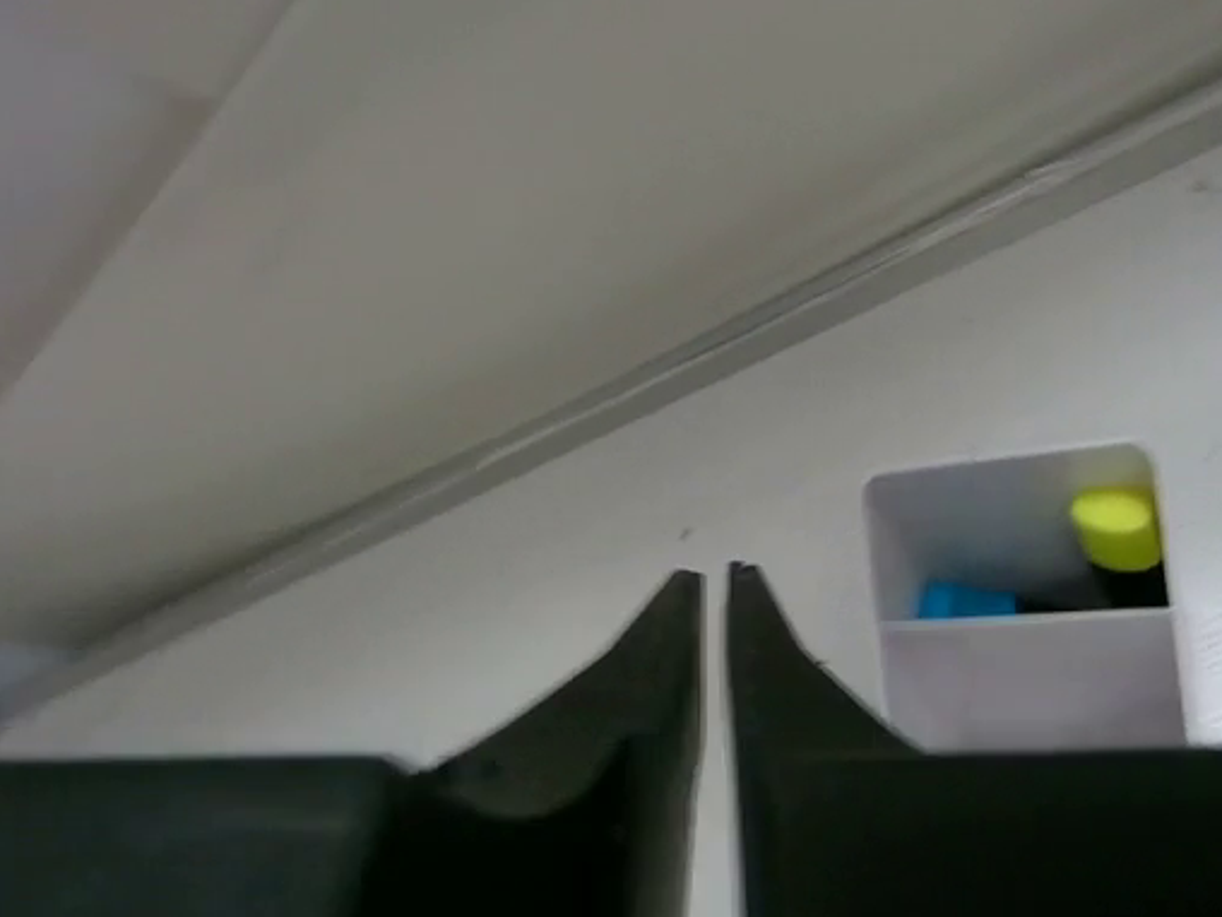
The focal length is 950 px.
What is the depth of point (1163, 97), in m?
0.514
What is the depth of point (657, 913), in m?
0.079
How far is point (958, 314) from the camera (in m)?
0.503
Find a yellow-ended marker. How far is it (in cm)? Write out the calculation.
Location: (1117, 535)
Endpoints: (1085, 555), (1161, 541)
Size in the image = √((1161 − 1085)² + (555 − 541)²) = 77 px
Real size ≈ 2.5 cm
Distance from the camera = focal length × real size / size in the image = 950 × 2.5 / 77 = 30.8 cm
